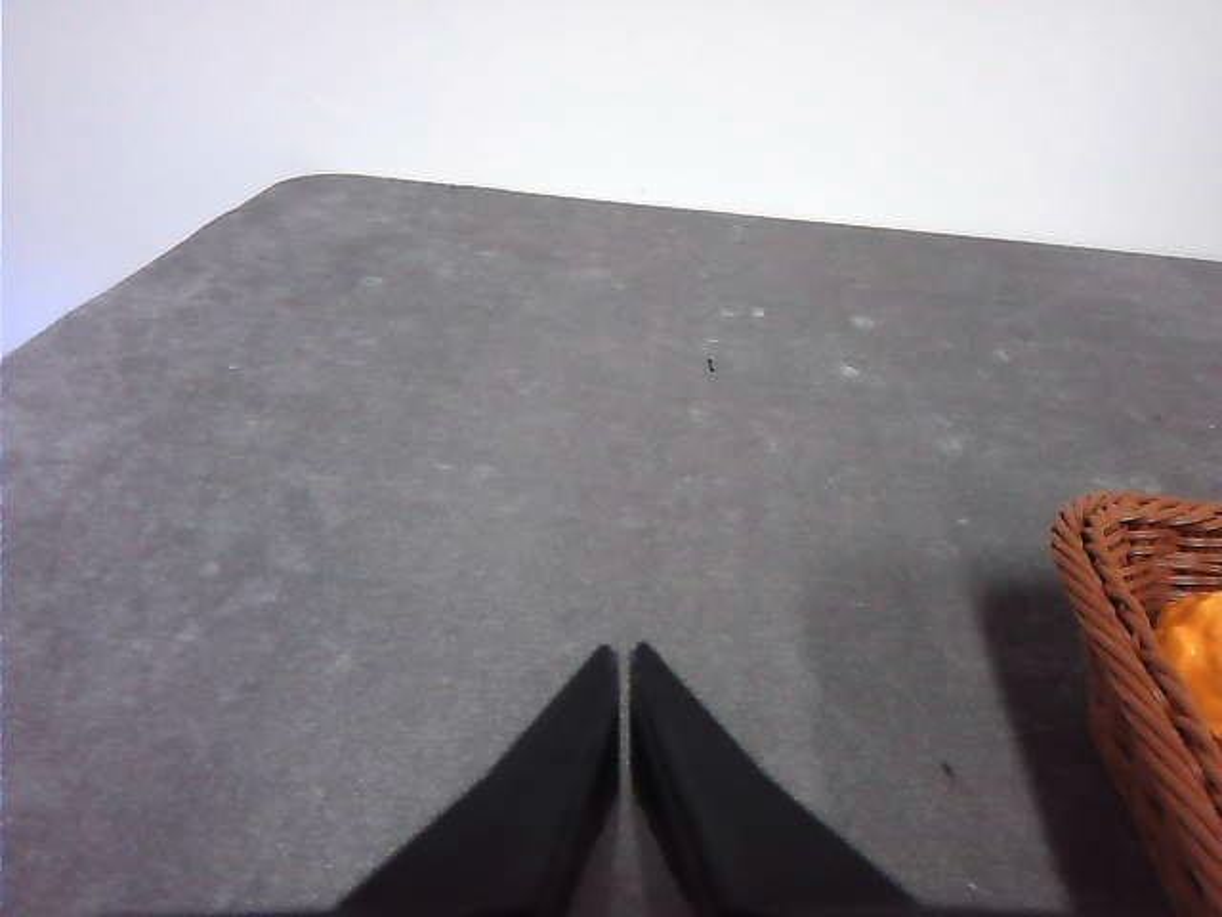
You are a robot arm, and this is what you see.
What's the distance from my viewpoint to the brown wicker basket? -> 27.3 cm.
